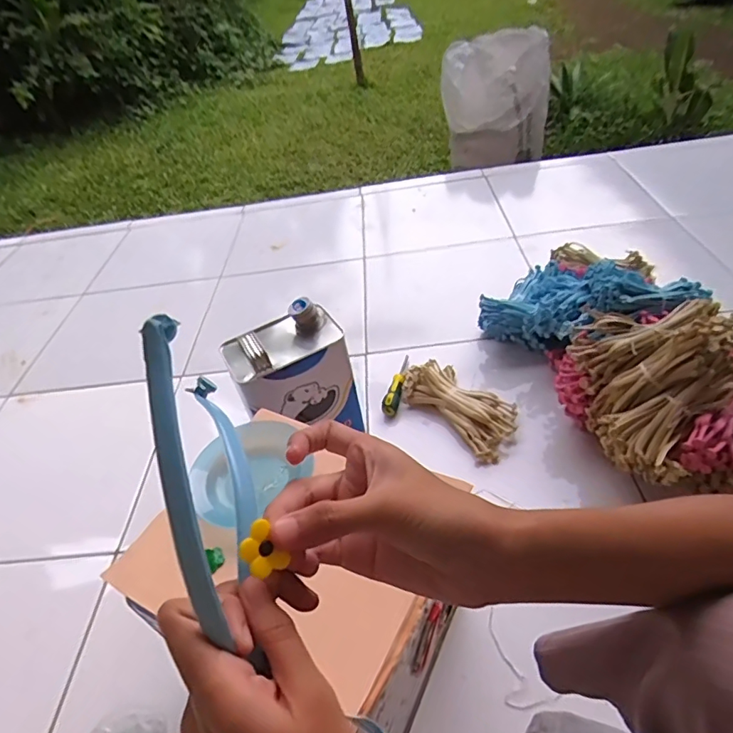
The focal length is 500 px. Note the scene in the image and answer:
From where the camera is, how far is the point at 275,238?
1645 mm

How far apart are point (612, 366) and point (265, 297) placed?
941 mm

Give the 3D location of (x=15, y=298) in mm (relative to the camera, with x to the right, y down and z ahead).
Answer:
(-945, -183, 1357)

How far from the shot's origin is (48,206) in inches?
89.33

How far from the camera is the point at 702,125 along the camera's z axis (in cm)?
204.4

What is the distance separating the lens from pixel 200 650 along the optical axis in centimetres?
19.1

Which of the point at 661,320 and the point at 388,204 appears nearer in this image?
the point at 661,320

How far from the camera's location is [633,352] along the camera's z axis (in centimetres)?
69.8

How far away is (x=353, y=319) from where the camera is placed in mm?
1444

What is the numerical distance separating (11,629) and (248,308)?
35.10 inches

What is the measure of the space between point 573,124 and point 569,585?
2076 mm

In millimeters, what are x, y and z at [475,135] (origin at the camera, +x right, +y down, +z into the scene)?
(366, -775, 1691)

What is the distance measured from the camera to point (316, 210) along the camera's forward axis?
5.125 feet

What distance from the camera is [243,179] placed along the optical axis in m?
2.313

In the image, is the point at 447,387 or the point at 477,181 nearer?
the point at 447,387

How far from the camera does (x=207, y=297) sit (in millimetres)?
1334

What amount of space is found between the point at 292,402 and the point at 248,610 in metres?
0.517

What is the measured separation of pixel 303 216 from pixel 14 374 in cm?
89.7

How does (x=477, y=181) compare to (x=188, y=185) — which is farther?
(x=188, y=185)

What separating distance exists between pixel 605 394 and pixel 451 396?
9.58 inches

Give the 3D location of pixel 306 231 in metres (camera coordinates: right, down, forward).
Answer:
(-0.194, -0.434, 1.622)

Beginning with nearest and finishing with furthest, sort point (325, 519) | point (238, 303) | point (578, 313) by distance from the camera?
1. point (325, 519)
2. point (578, 313)
3. point (238, 303)

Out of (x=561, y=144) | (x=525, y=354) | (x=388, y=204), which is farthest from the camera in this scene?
(x=561, y=144)
